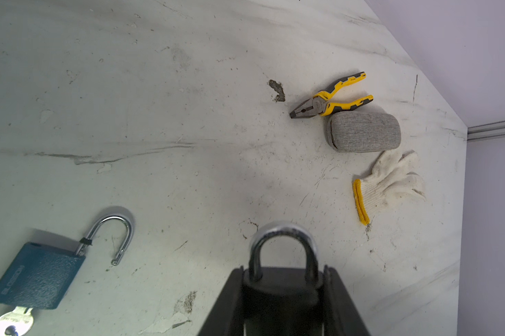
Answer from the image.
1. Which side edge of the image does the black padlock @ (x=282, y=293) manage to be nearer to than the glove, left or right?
left
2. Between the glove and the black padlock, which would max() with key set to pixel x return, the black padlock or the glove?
the glove
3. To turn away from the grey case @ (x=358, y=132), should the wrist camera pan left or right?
left
